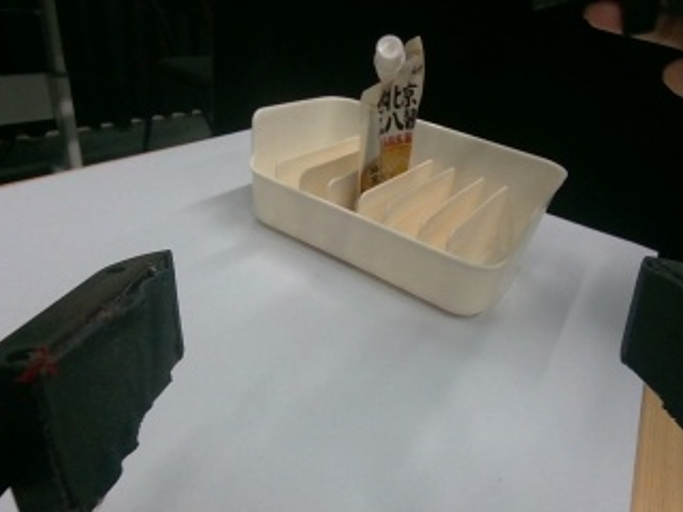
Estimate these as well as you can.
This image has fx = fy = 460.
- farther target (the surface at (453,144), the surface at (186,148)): the surface at (186,148)
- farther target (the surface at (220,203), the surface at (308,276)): the surface at (220,203)
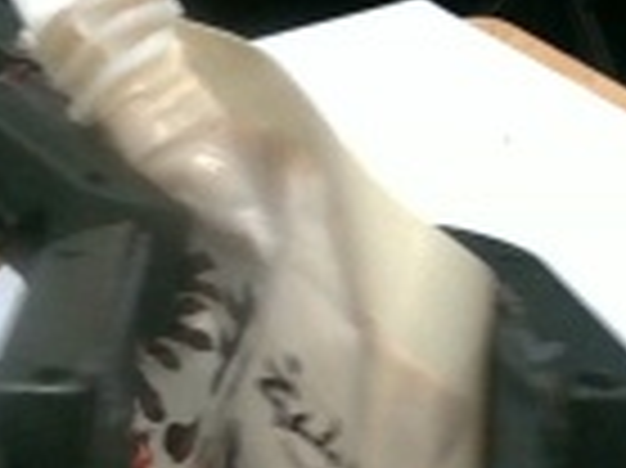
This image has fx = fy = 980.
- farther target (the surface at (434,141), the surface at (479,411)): the surface at (434,141)
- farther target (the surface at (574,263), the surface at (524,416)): the surface at (574,263)
